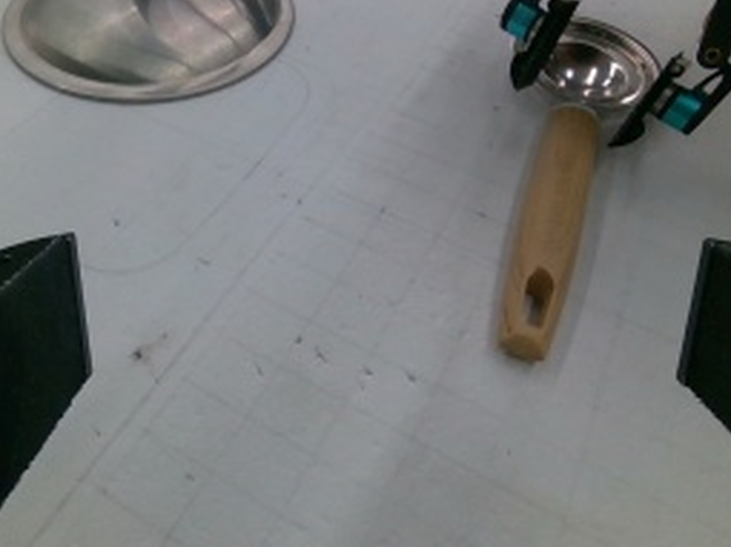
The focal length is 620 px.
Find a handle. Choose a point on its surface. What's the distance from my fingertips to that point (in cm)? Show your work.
Where the fingertips would meet: at (374, 267), depth ≈ 11.4 cm
Handle: at (546, 219), depth ≈ 23.0 cm
Forward = object depth - fingertip depth = 23.0 - 11.4 = 11.6 cm
Right of the fingertips ≈ 7.4 cm
Down from the fingertips ≈ -1.0 cm
Straight-line distance = √(forward² + right² + down²) = √(11.6² + 7.4² + (-1.0)²) = 13.8 cm
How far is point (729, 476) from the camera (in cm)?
19.0
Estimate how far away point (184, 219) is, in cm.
24.1
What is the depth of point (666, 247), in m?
0.248
